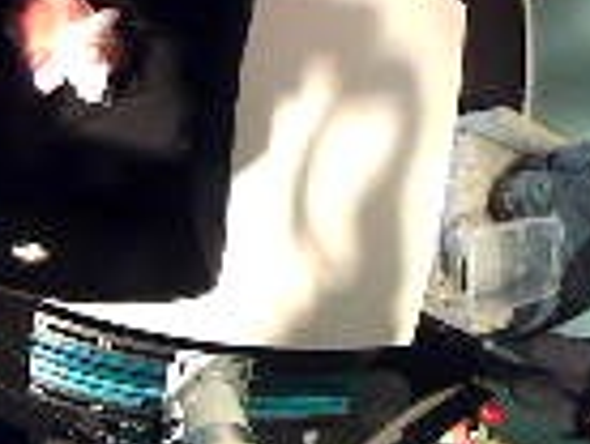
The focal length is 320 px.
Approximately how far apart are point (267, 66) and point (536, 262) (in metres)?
1.32

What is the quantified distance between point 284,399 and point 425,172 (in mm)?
523

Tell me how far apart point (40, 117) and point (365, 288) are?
58.0 centimetres

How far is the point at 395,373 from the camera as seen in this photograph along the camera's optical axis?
1700 mm

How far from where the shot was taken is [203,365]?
1.781ft

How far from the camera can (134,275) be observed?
21.1cm

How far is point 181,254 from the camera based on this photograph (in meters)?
0.25

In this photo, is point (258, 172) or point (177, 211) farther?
point (258, 172)

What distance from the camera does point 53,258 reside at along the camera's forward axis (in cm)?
20.7

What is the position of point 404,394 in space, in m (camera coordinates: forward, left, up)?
(1.751, -0.578, -1.016)

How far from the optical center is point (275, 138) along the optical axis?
48.9 cm

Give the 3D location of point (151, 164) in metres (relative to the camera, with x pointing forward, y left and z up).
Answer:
(0.419, 0.197, 0.069)

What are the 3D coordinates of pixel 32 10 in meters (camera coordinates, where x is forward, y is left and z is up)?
(0.243, 0.307, 0.204)

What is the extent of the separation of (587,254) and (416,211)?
1.09 m

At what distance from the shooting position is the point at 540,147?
1.15 meters

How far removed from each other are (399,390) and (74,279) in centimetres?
192.7

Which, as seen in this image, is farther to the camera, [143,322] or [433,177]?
[433,177]

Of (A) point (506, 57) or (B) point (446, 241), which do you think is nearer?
(B) point (446, 241)

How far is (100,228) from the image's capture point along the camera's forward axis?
28.3cm

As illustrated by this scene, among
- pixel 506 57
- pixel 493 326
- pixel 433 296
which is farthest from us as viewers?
pixel 506 57

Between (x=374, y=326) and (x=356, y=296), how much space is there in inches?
3.18

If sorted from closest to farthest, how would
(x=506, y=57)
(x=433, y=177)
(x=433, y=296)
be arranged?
(x=433, y=177) < (x=433, y=296) < (x=506, y=57)

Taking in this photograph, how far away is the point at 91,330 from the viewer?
477mm
